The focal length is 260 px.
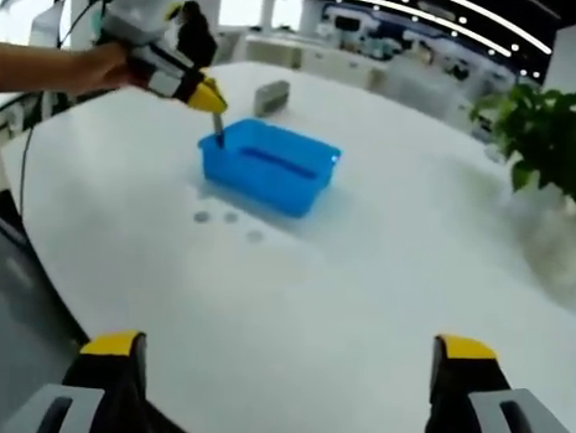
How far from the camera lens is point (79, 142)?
388 mm

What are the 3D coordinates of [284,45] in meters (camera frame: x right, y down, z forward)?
(-0.045, -2.151, 2.797)

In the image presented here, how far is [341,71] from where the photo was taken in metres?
2.37

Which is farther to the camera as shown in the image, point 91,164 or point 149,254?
point 91,164

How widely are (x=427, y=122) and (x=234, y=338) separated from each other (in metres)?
0.96

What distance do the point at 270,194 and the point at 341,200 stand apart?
107 millimetres

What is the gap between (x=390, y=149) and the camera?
54.0 cm

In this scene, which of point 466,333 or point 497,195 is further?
point 497,195

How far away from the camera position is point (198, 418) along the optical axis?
5.53 inches

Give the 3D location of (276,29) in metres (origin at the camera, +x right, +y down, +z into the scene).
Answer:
(-0.218, -3.689, 4.215)

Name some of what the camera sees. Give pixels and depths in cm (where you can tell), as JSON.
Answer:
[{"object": "tweezers", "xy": [218, 132], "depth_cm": 31.0}, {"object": "container", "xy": [269, 164]}]

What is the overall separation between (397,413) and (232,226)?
0.839ft

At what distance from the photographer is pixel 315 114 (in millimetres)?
626

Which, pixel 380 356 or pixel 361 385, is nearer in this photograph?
pixel 361 385

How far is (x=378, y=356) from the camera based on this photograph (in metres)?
0.20

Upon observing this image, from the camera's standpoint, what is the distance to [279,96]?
1.867ft

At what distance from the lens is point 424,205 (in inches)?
15.54

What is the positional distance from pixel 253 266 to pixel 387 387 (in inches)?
6.81
